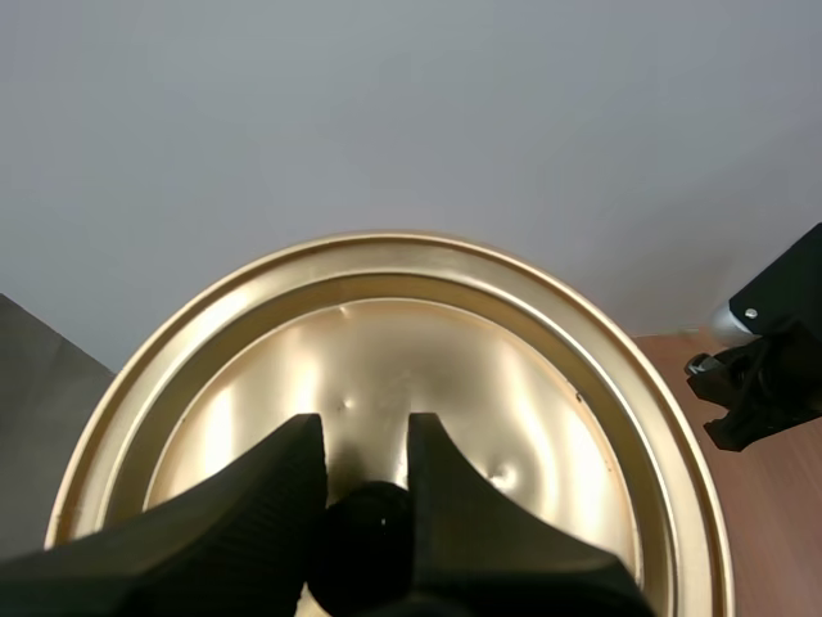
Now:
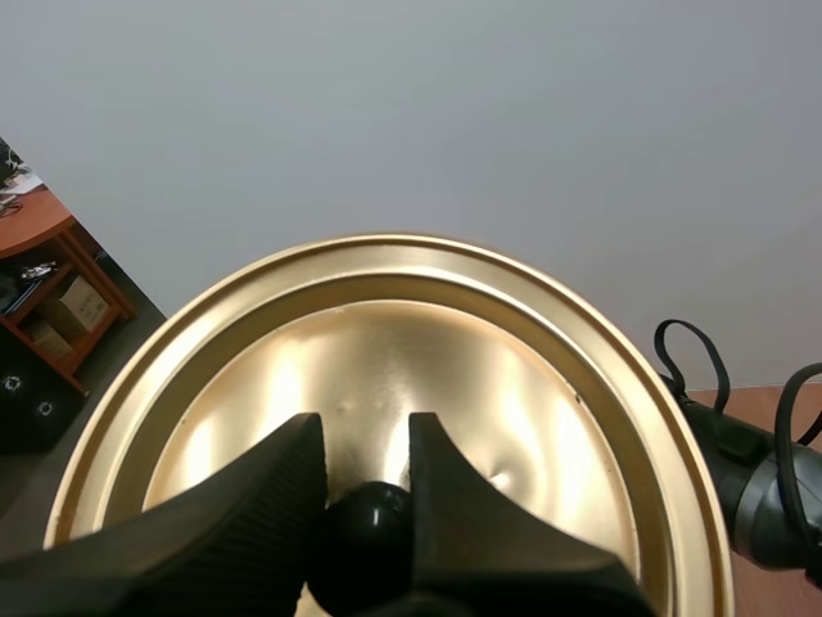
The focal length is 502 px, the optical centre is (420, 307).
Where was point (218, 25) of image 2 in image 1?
out of view
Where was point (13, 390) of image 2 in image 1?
out of view
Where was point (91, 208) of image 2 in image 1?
out of view
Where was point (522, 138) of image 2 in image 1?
[427, 63]
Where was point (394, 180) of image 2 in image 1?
[269, 116]
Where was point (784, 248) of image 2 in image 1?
[710, 199]
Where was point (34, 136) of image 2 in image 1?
out of view
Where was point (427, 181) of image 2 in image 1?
[310, 118]
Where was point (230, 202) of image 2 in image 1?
[47, 142]
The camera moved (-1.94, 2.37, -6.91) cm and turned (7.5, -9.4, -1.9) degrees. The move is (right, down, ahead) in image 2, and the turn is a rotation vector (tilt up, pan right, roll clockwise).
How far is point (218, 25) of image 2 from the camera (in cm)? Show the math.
Match in image 1: out of view, so can't triangulate
Estimated depth: about 35.6 cm
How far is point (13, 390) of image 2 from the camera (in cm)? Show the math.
Match in image 1: out of view, so can't triangulate
Estimated depth: about 151.9 cm
